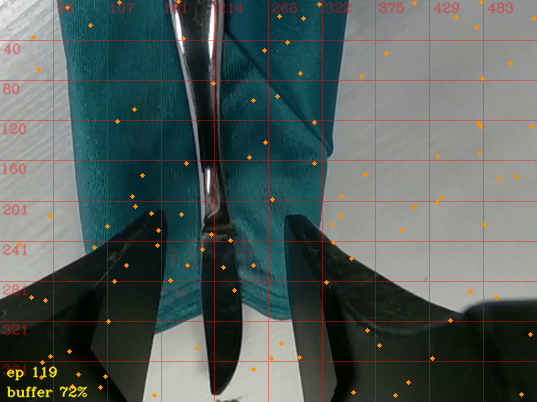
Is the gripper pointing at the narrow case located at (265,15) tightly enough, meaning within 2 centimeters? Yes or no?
No

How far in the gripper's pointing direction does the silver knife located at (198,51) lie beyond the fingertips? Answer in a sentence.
Along where the gripper points, the separation between its tips and the silver knife located at (198,51) is 4.6 centimeters.

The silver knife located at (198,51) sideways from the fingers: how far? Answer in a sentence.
Taken left-right from the claw, the silver knife located at (198,51) is located 0.8 centimeters left.

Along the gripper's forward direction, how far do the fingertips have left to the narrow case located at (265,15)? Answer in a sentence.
The fingertips would draw level with the narrow case located at (265,15) after a forward move of 5.3 centimeters.

